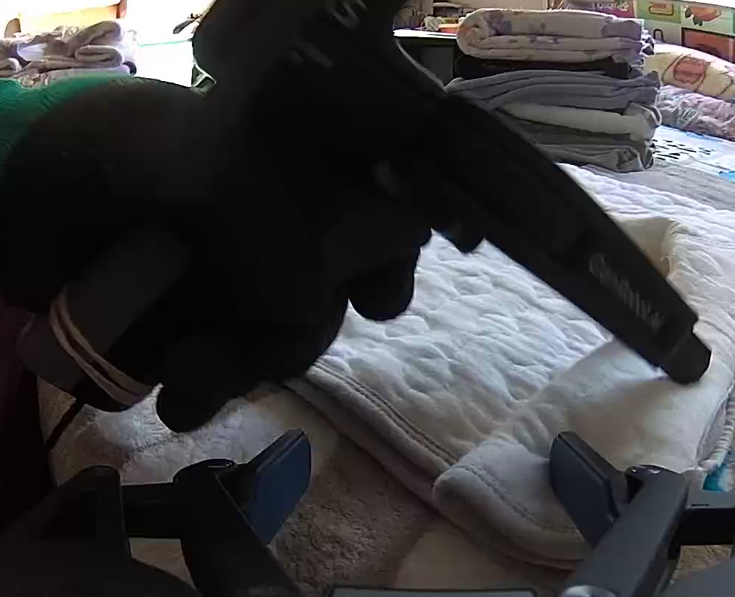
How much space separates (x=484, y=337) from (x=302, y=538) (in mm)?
113

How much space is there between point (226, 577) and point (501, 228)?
3.75 inches

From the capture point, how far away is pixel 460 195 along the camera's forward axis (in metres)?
0.124

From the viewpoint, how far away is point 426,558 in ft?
0.447

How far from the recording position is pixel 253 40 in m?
0.110

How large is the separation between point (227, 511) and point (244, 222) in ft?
0.223

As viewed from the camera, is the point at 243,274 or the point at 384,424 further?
the point at 384,424

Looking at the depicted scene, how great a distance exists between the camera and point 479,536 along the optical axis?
0.139 m

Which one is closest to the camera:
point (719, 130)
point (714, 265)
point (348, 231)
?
point (348, 231)

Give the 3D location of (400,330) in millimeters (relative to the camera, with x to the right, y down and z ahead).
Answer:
(14, 14, 231)

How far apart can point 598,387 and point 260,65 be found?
12.8cm

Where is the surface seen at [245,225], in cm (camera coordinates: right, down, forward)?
(-2.8, -1.7, 12.4)

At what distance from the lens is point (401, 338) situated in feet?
0.732

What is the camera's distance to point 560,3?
5.648 feet

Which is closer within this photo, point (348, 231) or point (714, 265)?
point (348, 231)

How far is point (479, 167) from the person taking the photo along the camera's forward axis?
0.120 meters

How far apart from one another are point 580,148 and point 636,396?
1.735ft

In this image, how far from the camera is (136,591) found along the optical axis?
5.5 centimetres

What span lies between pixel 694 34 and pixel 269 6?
186.4cm

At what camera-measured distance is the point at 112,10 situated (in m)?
1.503

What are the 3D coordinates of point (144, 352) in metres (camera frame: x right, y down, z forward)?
(-0.061, 0.014, 0.139)

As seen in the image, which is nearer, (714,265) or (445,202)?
(445,202)

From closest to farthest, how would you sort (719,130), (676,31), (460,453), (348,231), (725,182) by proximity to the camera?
(348,231) → (460,453) → (725,182) → (719,130) → (676,31)
